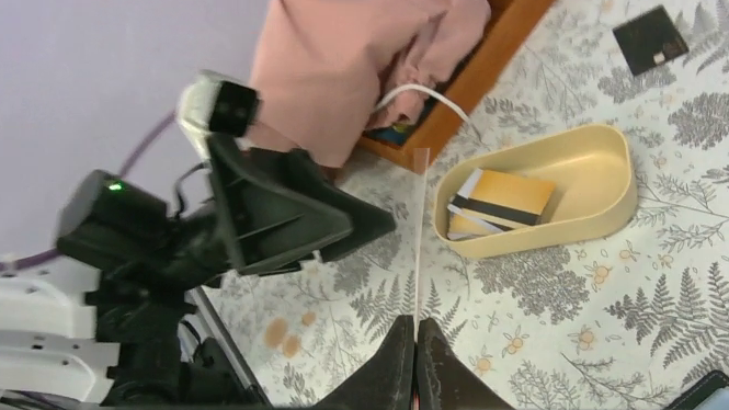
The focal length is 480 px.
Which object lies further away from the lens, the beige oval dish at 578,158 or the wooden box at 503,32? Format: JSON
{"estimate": "wooden box"}

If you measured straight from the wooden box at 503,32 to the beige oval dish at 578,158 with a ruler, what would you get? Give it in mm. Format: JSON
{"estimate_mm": 210}

